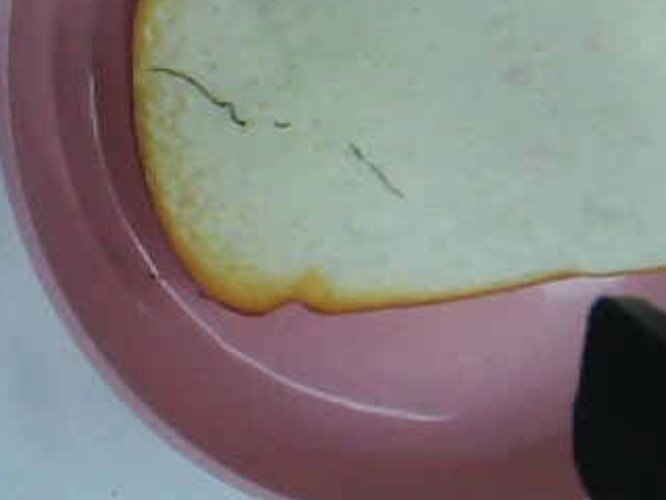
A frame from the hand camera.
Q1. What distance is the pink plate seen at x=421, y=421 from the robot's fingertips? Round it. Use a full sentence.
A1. From the fingertips, the distance to the pink plate seen at x=421, y=421 comes to 15 centimeters.

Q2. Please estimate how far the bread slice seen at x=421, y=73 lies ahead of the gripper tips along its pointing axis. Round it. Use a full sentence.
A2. Along the tool axis, the bread slice seen at x=421, y=73 sits beyond the tool tip by 11 centimeters.

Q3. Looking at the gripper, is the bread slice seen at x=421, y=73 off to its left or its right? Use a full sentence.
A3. Measured against the claw, the bread slice seen at x=421, y=73 lies right.

